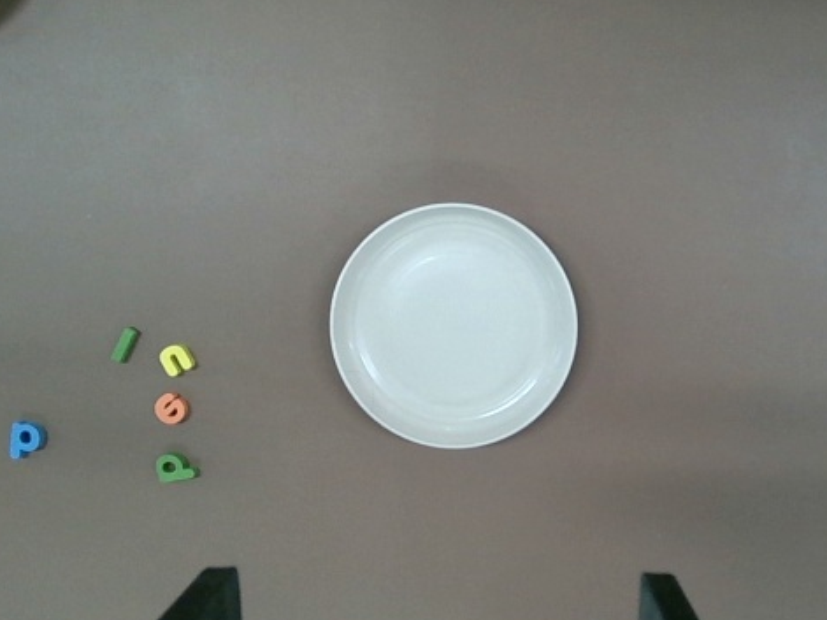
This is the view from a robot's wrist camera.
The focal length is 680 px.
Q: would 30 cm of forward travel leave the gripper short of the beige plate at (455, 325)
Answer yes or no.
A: Yes
